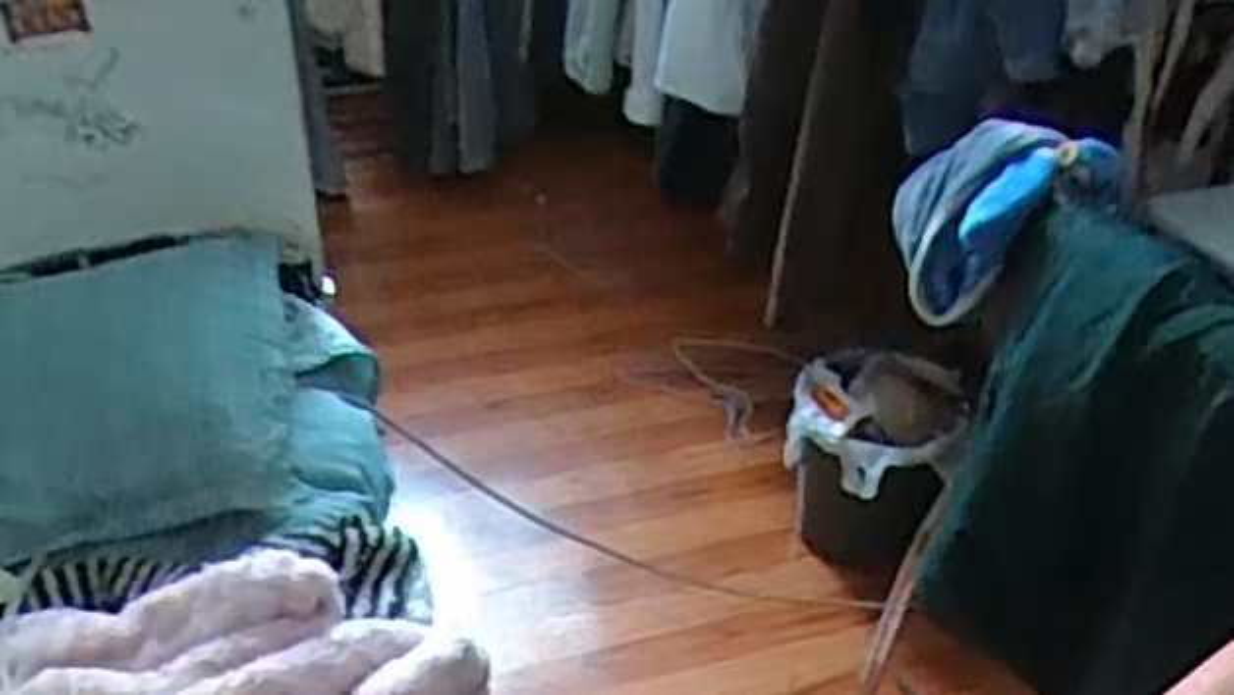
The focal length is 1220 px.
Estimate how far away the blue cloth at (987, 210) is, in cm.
113.4
